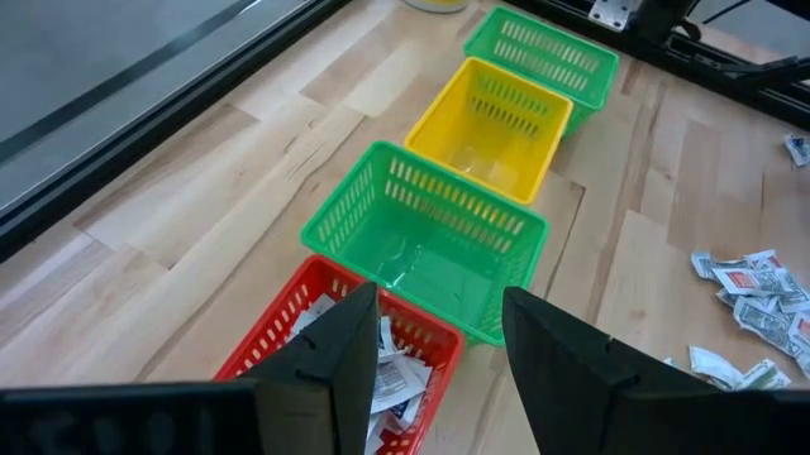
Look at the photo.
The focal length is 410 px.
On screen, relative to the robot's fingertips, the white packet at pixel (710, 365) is lower.
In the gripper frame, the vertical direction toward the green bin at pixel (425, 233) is down.
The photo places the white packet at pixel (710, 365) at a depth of 32.2 centimeters.
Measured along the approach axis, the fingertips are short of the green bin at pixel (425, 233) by 23.6 centimeters.
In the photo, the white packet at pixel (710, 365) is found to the right of the gripper.
